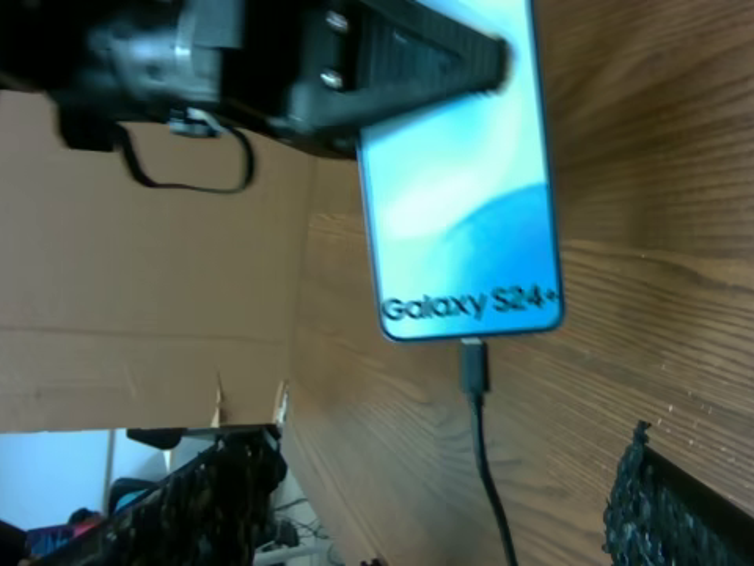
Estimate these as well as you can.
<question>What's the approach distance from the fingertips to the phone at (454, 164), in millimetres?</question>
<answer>128</answer>
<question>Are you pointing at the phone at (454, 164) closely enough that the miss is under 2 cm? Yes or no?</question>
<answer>no</answer>
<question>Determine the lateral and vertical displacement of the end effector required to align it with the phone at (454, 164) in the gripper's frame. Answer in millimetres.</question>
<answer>right 4 and up 30</answer>
